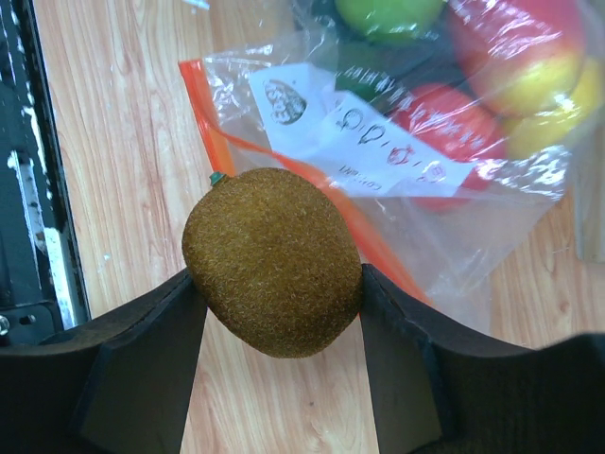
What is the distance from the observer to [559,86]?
0.171 meters

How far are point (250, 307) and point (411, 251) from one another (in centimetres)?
20.4

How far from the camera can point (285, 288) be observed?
109 millimetres

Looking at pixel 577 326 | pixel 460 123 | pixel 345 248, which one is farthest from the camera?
pixel 577 326

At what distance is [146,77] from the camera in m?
0.270

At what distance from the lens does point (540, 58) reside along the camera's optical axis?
170 mm

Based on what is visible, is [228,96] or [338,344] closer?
[228,96]

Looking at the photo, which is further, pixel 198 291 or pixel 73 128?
pixel 73 128

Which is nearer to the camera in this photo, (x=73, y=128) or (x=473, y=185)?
(x=473, y=185)

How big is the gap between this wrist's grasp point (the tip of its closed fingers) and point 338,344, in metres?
0.159

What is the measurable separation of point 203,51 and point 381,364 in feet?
0.837

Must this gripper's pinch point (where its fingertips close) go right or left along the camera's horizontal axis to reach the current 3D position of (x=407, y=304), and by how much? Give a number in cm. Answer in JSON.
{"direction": "right", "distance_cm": 3.6}

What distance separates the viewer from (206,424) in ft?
0.917

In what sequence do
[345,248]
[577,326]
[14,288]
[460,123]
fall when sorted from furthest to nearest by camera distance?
[577,326] → [14,288] → [460,123] → [345,248]

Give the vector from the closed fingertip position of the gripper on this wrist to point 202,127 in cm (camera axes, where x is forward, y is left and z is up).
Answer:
(5.4, 4.7, 7.3)

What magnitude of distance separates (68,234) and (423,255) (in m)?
0.269

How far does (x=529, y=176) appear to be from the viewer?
7.17 inches

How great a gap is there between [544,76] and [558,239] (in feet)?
0.589

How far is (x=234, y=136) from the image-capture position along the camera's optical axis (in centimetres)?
20.0

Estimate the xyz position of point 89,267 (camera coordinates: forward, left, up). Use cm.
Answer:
(27.0, 15.6, -3.2)

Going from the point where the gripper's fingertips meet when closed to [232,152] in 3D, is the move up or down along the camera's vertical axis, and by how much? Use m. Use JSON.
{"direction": "up", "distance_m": 0.058}

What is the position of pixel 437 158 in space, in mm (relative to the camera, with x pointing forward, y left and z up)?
(183, -69, 33)

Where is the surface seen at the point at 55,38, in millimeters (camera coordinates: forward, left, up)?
(265, 178, 135)

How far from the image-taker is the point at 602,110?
0.870ft

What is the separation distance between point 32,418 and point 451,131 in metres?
0.187

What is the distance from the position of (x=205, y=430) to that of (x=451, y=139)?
0.267 m

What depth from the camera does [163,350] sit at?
9.7 cm
